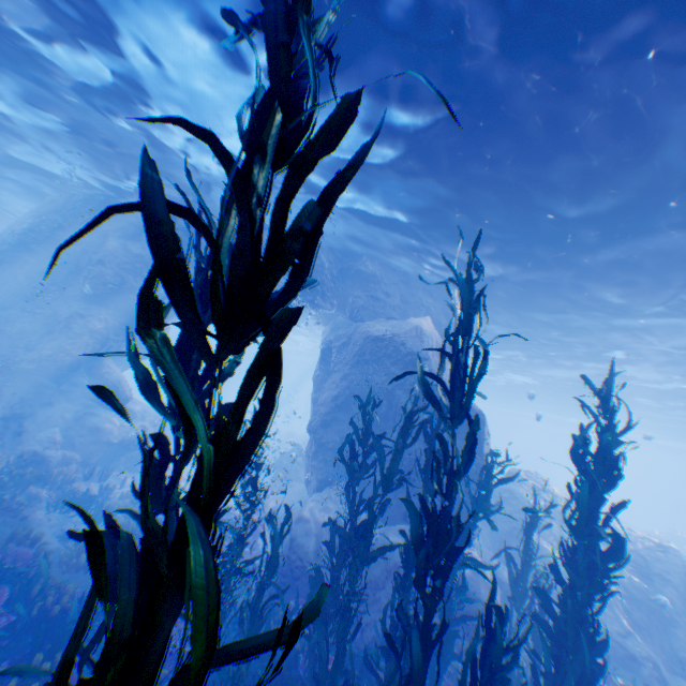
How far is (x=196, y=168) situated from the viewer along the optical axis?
1197 cm

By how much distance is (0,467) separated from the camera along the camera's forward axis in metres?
12.0

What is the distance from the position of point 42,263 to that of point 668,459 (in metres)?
94.5

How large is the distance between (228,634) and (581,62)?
14.3 metres

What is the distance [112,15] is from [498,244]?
38.1ft

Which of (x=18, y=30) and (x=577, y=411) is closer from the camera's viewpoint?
(x=18, y=30)

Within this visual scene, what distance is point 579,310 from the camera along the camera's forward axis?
1471cm

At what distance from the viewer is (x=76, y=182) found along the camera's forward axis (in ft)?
51.4

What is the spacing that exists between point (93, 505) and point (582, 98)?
19.5 metres

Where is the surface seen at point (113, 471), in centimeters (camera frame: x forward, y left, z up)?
(1602, 1074, -598)

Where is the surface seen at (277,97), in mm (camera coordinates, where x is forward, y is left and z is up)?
(1572, 302, 1128)

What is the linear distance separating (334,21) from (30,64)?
29.4 ft

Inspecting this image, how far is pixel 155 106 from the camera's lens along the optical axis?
31.2 feet

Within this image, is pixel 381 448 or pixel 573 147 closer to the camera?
pixel 381 448

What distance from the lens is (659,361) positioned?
709 inches

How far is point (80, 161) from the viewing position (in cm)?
1364

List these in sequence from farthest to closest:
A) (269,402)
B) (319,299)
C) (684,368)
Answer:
(684,368) → (319,299) → (269,402)

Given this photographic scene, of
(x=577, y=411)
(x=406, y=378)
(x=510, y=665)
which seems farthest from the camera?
(x=577, y=411)

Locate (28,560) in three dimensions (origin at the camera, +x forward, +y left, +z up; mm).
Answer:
(8336, 7646, -5275)

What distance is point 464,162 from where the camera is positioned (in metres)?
8.53

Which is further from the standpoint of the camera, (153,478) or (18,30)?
(18,30)

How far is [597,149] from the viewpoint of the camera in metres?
7.25

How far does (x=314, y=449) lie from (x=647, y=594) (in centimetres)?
1293
